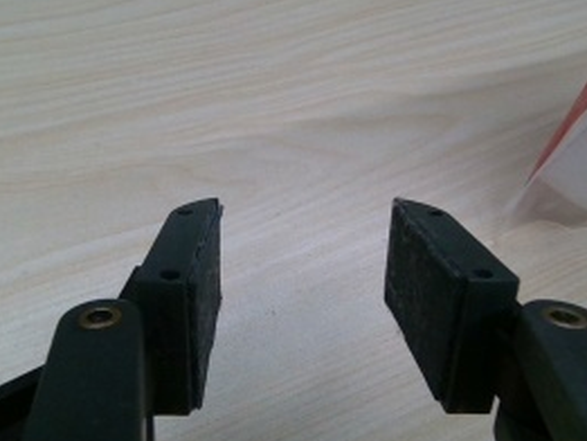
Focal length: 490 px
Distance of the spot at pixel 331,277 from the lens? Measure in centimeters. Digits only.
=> 16.2
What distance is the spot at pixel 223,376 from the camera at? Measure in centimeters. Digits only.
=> 13.8
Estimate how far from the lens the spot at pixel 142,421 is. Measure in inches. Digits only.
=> 2.1
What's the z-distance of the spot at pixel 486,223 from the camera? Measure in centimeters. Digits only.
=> 18.3
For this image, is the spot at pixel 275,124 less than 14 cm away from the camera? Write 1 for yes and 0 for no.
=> 0
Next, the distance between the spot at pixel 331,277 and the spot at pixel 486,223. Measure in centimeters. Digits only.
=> 6.5
